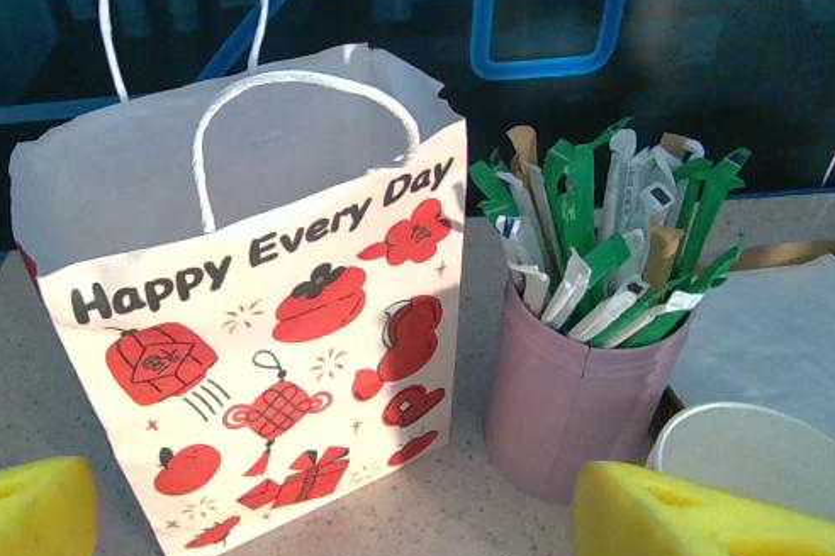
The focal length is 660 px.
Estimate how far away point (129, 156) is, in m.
0.357
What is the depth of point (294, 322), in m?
0.337
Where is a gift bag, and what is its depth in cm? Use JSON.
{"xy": [241, 241], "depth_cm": 27.7}
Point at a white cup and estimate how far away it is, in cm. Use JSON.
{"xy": [747, 450], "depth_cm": 30.7}
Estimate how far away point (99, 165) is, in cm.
35.0
